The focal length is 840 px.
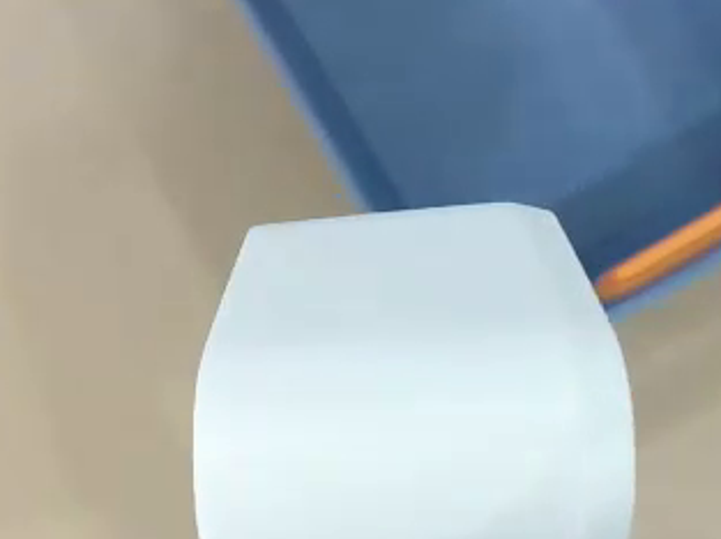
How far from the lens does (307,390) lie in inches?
3.33

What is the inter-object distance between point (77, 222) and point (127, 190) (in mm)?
31

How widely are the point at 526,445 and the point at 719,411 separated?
0.324 m

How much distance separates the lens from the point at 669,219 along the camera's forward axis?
1.167 ft

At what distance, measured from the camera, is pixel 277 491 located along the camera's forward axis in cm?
8.3

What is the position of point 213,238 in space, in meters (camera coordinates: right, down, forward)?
(-0.069, -0.015, 0.388)

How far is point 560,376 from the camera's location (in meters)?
0.082

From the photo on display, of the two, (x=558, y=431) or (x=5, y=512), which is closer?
(x=558, y=431)

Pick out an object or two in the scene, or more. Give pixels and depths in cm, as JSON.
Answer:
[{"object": "clock", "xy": [411, 524], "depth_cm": 8.3}, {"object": "basket", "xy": [514, 5], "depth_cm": 36.1}]

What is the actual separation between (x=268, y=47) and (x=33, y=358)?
0.703 feet

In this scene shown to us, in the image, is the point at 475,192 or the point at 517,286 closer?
the point at 517,286

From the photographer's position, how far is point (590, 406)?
8.1 cm

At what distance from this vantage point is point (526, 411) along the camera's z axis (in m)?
0.081

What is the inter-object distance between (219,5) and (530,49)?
147mm

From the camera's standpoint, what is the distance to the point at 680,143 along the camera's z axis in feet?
1.162

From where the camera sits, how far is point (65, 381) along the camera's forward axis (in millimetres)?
398

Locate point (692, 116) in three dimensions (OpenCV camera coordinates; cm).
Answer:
(14.8, -7.1, 35.3)
